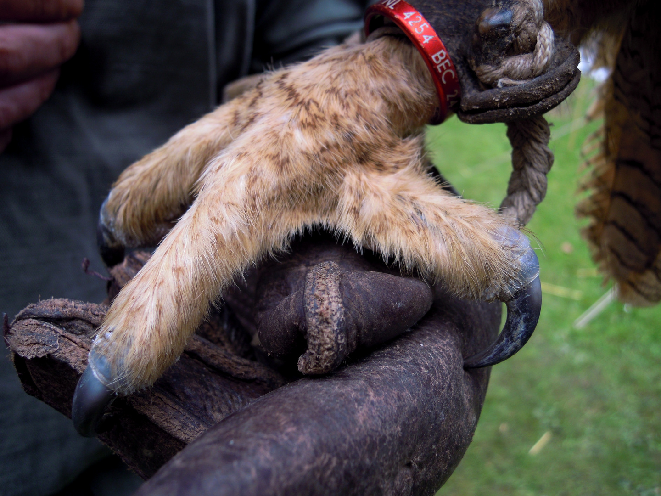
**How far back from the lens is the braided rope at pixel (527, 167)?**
0.166 meters

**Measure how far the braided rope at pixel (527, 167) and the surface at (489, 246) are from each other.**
0.034 meters

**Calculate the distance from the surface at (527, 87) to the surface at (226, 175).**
0.085 meters

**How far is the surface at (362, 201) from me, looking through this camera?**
0.156 meters

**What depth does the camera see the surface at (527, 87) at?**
0.150 meters

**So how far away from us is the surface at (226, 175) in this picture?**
0.154 meters

